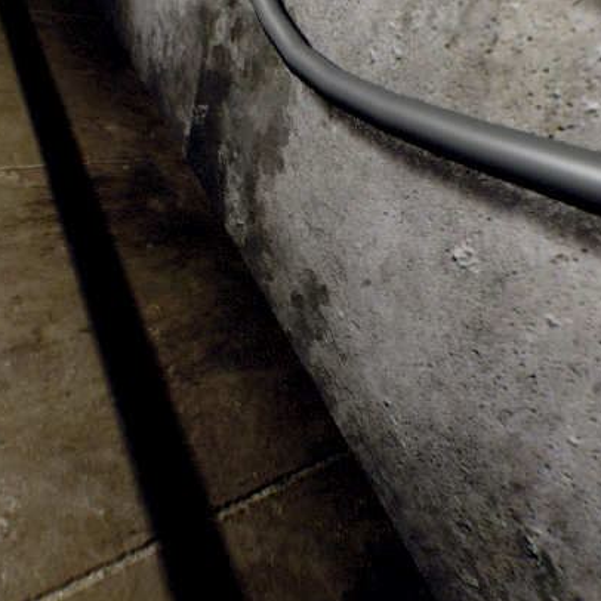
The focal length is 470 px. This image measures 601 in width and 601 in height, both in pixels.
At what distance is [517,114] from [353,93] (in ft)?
0.91

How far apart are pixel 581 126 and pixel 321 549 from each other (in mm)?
981

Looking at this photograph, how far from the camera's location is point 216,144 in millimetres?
1574

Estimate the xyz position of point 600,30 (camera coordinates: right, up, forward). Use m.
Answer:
(0.38, 0.34, 0.56)

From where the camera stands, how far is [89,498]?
1041 mm

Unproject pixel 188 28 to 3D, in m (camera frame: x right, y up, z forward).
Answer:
(-0.40, 0.97, 1.57)

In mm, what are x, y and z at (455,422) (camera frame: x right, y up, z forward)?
(298, -227, 951)

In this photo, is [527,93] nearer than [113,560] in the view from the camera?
Yes

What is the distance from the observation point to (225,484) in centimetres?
114

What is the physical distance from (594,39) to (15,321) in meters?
1.33

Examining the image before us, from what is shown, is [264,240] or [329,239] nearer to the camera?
[329,239]

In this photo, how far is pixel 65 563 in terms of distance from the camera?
3.17 ft

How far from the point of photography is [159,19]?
178 centimetres

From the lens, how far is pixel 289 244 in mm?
1319

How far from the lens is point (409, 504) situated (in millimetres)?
1134

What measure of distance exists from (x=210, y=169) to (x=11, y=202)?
0.64m

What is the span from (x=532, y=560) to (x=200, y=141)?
1.51m

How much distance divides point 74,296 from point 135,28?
1450mm

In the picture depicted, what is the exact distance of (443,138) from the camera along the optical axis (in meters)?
0.66

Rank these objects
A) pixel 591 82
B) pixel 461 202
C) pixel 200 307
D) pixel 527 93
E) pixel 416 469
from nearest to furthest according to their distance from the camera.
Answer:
1. pixel 591 82
2. pixel 527 93
3. pixel 461 202
4. pixel 416 469
5. pixel 200 307

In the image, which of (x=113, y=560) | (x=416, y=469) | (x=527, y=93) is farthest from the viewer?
(x=416, y=469)

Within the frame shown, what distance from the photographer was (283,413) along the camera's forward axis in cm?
129

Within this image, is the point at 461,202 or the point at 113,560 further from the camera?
the point at 113,560
